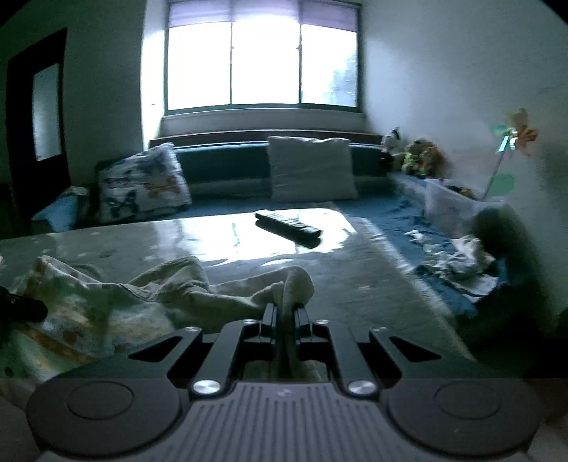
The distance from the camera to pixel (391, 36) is 1.63 m.
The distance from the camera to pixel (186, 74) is 2.12 m.
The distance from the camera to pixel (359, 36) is 2.11 m.
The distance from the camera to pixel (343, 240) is 0.49 m.
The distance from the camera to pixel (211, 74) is 2.17 m.
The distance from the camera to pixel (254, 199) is 1.80 m.
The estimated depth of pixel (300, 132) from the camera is 2.19 m.
